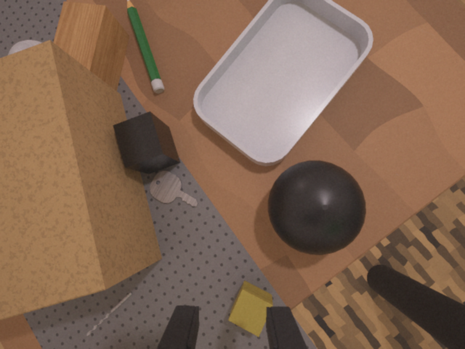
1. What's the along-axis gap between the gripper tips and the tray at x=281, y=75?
~148 millimeters.
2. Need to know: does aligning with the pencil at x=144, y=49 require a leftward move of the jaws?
Yes.
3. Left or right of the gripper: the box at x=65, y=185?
Left.
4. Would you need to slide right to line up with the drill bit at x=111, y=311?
No.
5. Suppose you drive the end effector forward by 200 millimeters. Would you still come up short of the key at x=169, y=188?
No.
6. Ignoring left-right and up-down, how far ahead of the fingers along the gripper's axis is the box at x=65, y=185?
~49 millimeters.
